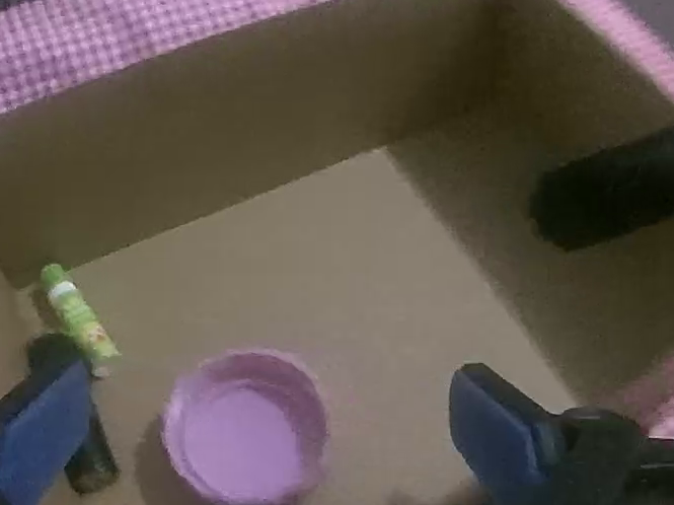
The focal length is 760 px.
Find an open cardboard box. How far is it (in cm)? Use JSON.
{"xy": [165, 94], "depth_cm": 34.8}
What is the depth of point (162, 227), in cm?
40.4
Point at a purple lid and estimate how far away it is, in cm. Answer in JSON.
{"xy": [245, 443], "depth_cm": 31.9}
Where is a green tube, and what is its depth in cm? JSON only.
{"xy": [78, 305], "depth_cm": 36.2}
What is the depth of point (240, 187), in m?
0.409
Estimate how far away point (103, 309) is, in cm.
37.4
